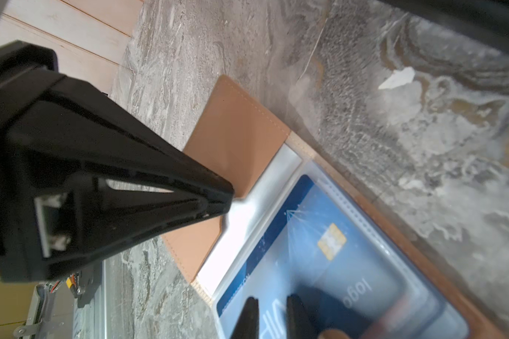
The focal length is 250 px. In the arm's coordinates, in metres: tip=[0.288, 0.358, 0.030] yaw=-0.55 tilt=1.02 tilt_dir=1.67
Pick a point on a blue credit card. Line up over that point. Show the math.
Blue credit card: at (304, 257)
Going straight down, the gripper lands at: (286, 305)
Gap right in the picture ≈ 0.009 m
Gap up in the picture ≈ 0.017 m
Picture right, in the arm's axes = (cos(yaw), sin(yaw)) = (cos(-0.55), sin(-0.55)) = (0.853, -0.523)
Picture up, in the arm's axes = (-sin(yaw), cos(yaw)) = (0.523, 0.853)
Move = gap right * picture right + gap up * picture up = 0.009 * (0.853, -0.523) + 0.017 * (0.523, 0.853) = (0.017, 0.010) m
Target = tip + move = (0.288, 0.358) + (0.017, 0.010) = (0.305, 0.368) m
Length of the move = sqrt(0.017^2 + 0.010^2) = 0.01972 m
Lined up to begin with (within 0.02 m)? 0.01972 < 0.02, so yes
